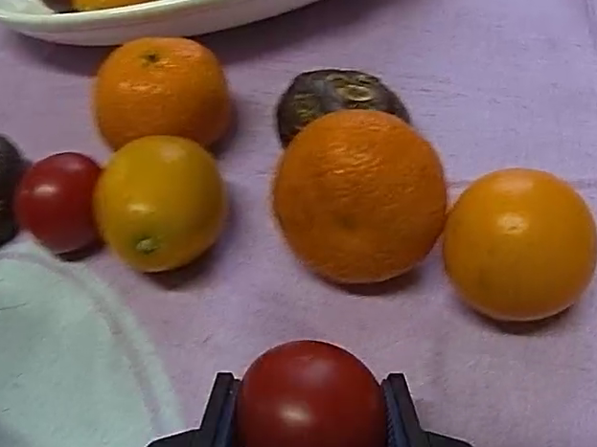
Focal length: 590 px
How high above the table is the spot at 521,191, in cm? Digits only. 3.1
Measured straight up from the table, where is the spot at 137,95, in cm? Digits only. 3.1
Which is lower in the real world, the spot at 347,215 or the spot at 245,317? spot at 245,317
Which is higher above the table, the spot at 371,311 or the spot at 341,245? spot at 341,245
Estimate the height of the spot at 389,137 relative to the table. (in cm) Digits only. 3.7
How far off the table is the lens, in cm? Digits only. 13.5
